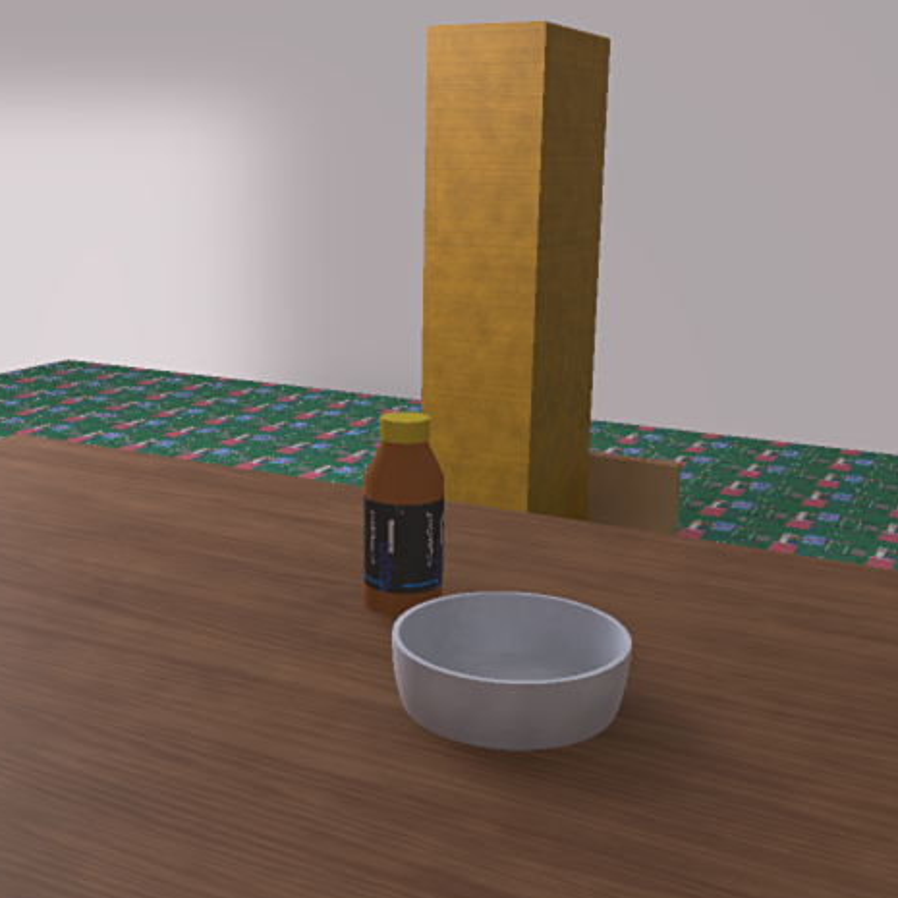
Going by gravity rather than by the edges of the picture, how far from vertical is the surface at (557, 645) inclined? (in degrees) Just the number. 12
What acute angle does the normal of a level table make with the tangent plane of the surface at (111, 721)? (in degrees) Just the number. 90
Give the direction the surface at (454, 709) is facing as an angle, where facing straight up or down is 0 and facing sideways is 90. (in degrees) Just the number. 82
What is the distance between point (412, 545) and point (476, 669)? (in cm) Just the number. 10.0
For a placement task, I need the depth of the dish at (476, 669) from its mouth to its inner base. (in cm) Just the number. 3.4
